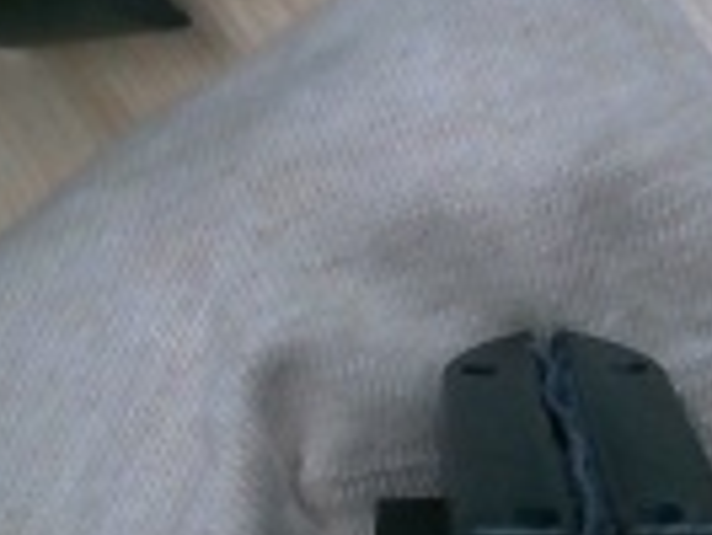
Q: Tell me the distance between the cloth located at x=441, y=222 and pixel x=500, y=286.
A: 7 millimeters
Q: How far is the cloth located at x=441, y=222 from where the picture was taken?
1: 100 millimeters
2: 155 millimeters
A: 1: 100 millimeters
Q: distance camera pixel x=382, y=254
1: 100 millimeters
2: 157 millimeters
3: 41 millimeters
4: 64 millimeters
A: 1: 100 millimeters
